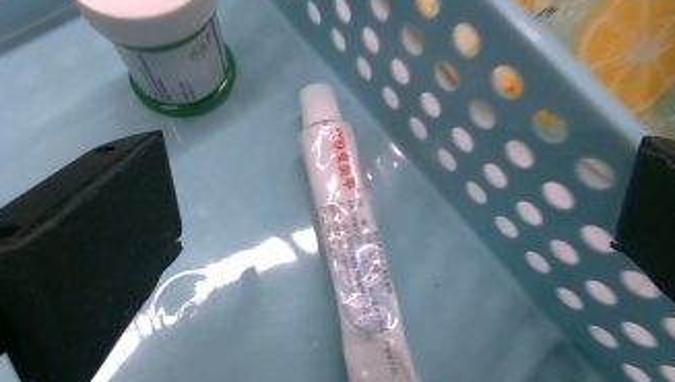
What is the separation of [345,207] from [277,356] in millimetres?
54

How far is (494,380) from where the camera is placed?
0.149 m

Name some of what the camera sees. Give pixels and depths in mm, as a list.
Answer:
- small white-lidded jar [166, 29]: 131 mm
- white tube [356, 261]: 141 mm

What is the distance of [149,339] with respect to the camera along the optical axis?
151 mm

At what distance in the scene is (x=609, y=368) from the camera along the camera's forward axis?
0.141m

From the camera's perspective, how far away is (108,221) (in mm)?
70

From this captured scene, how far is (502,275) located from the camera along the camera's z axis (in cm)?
16.0

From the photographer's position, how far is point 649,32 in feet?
0.478

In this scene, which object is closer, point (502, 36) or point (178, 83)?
point (502, 36)

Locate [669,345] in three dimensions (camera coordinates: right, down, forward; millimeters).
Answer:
(88, 41, 112)

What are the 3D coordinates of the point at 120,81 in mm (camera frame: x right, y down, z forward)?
(-84, -43, 179)

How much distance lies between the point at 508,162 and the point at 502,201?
18mm

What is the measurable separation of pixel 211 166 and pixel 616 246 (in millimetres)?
133

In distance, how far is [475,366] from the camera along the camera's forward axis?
0.150m

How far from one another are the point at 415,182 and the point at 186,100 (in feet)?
0.296

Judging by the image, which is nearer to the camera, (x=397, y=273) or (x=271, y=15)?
(x=397, y=273)

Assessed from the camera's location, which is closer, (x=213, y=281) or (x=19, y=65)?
(x=213, y=281)

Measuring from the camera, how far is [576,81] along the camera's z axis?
94mm
